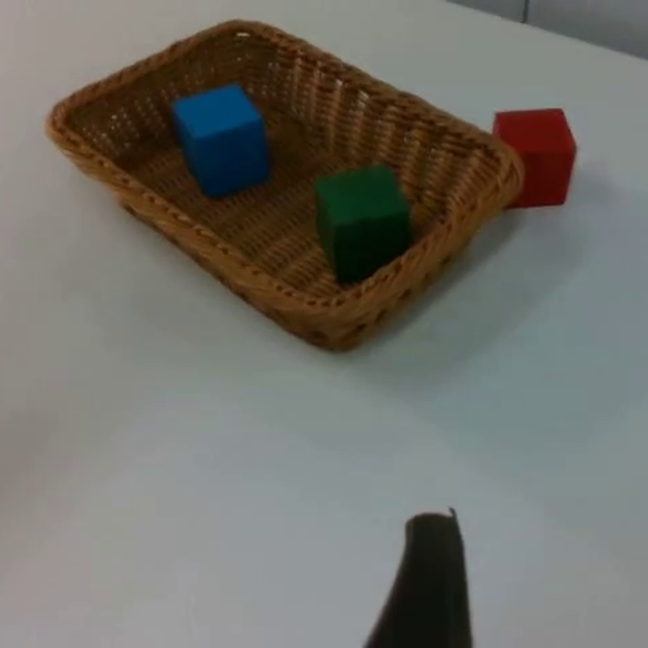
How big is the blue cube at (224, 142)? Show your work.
Actual size ~ 6.9 cm
Endpoints: (209, 91), (239, 188)
Size in the image = sqrt((239 - 209)**2 + (188 - 91)**2) = 102 px
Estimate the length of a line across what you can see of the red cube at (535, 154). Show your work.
Actual size ~ 6.5 cm
Endpoints: (532, 111), (539, 205)
Size in the image = sqrt((539 - 532)**2 + (205 - 111)**2) = 94 px
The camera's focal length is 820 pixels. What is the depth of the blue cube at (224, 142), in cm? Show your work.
Distance = focal length * actual size / size in the image = 820 * 6.9 / 102 = 55.5 cm
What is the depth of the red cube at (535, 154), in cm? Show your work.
Distance = focal length * actual size / size in the image = 820 * 6.5 / 94 = 56.7 cm
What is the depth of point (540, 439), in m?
0.46
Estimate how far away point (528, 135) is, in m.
0.56
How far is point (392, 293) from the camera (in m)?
0.46
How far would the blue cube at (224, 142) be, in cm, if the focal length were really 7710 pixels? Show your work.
Distance = focal length * actual size / size in the image = 7710 * 6.9 / 102 = 521.6 cm
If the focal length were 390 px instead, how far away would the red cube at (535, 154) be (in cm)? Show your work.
Distance = focal length * actual size / size in the image = 390 * 6.5 / 94 = 27.0 cm
